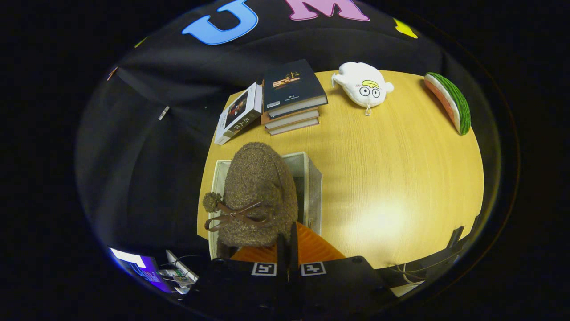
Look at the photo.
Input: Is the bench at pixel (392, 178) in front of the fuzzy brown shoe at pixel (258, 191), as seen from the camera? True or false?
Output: false
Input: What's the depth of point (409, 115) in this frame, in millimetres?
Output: 317 millimetres
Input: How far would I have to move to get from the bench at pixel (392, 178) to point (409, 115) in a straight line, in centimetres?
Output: 25.2 centimetres
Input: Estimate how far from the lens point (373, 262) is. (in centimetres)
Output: 24.3 centimetres
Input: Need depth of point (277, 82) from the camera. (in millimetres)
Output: 396 millimetres
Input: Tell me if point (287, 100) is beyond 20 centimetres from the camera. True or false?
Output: true
